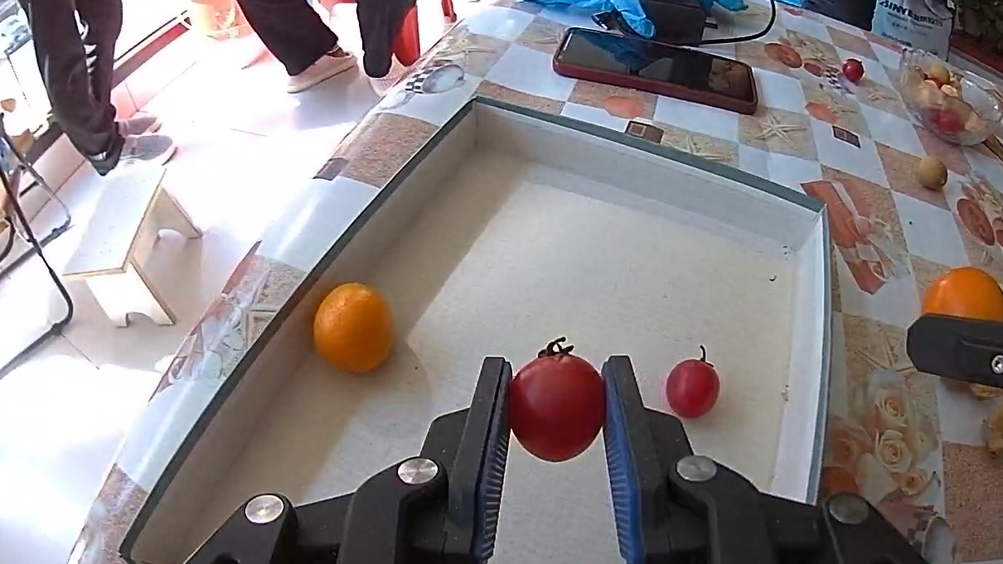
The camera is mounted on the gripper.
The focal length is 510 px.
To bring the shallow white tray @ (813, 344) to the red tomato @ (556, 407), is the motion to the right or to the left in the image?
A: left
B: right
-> A
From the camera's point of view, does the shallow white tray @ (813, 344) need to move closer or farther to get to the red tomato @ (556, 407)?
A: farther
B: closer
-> B
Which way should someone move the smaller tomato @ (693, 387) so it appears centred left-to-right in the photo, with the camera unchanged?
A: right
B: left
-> B
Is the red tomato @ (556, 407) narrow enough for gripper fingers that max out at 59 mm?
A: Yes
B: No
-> A
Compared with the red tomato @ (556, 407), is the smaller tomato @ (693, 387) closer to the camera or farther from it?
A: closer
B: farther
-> B
